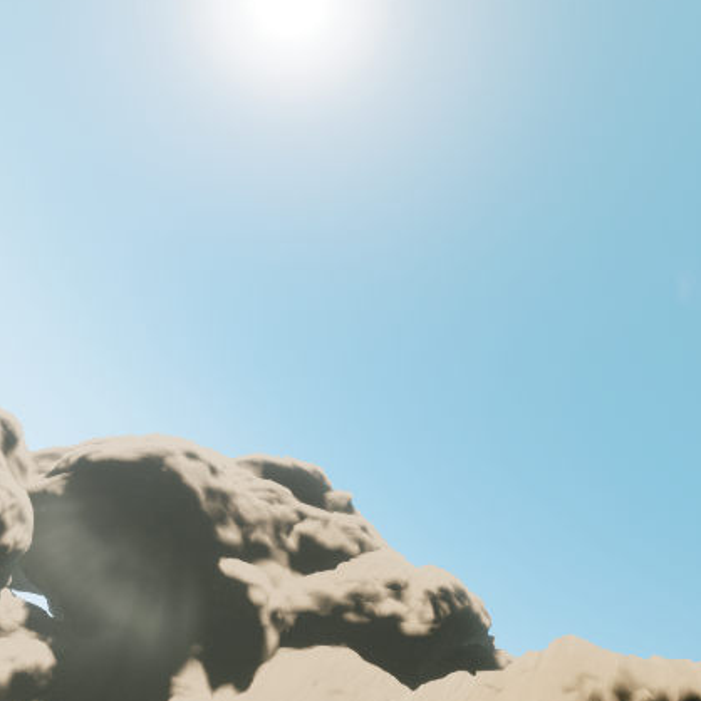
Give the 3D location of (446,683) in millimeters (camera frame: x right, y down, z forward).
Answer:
(8358, 26483, 43677)

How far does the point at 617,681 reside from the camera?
21054 mm

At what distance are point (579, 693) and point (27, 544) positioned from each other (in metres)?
73.5

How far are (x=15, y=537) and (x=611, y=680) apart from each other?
7158cm

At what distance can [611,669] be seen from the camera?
2142 centimetres

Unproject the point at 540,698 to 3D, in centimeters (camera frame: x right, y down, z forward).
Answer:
(794, 1392, 2147)

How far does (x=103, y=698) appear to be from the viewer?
83.9 metres

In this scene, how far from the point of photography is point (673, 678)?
20918 mm

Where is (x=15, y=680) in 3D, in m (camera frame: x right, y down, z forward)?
(-42.82, 43.26, 79.93)

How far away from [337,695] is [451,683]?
45636 millimetres

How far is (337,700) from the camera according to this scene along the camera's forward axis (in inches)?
3170

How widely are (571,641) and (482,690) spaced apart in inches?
182

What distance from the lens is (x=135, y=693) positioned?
285 ft

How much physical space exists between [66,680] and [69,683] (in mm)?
788

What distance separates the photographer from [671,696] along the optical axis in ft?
66.6

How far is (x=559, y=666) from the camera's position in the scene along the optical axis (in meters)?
22.8

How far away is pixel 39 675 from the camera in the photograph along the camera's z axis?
8221 cm

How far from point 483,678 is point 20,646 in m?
81.5
